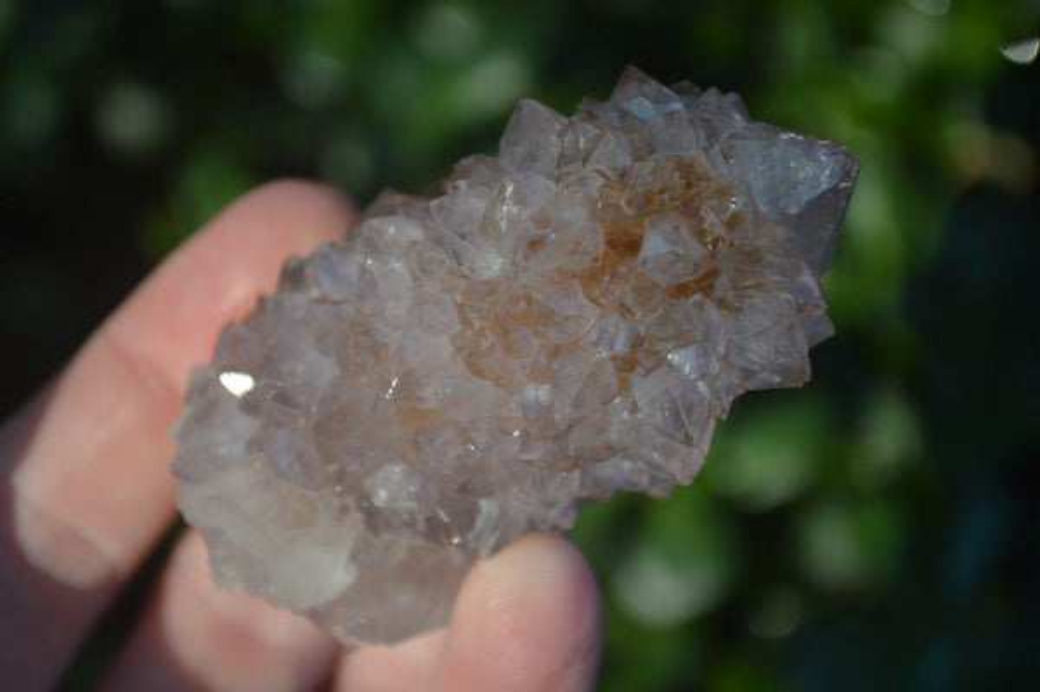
Seen from the camera, the mineral specimen @ (507, 349) lies at a depth of 18.1 cm.
In reality, the mineral specimen @ (507, 349) is 3.8 cm wide.
The span of the mineral specimen @ (507, 349) along its longest direction is 7.8 cm.
